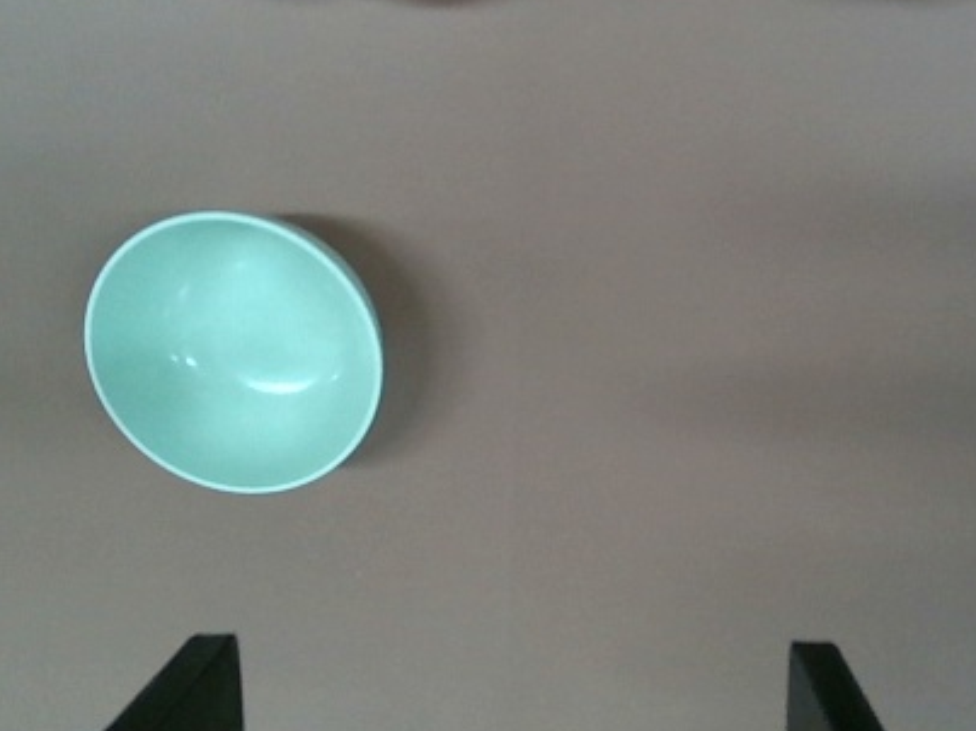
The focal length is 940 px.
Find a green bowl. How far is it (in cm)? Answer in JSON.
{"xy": [231, 330], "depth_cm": 46.4}
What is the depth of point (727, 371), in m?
0.471
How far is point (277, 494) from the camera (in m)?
0.504
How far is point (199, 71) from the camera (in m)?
0.434
